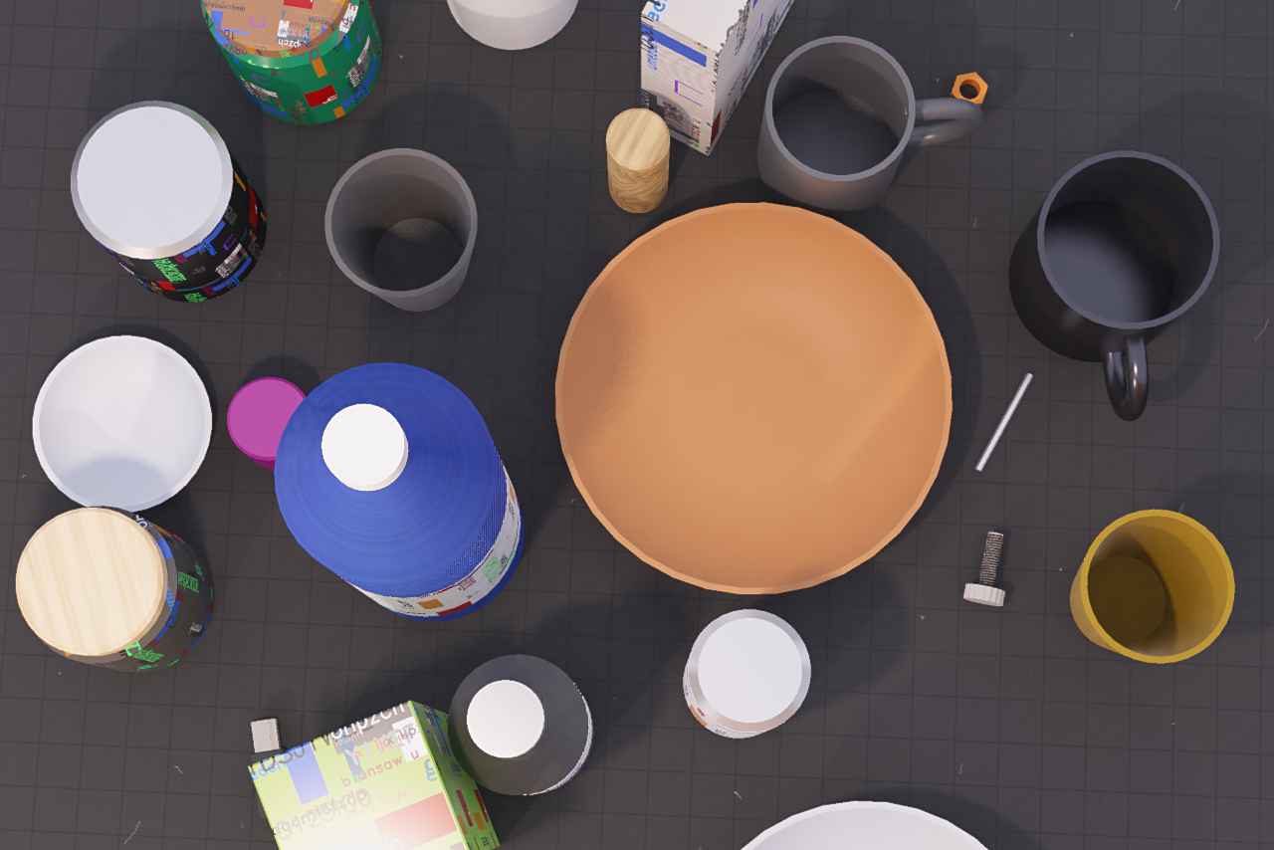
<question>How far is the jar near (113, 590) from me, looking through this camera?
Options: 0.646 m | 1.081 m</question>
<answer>1.081 m</answer>
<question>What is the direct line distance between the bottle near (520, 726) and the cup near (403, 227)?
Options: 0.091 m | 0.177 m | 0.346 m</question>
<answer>0.346 m</answer>
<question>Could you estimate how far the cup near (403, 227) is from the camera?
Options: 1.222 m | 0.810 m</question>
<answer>1.222 m</answer>
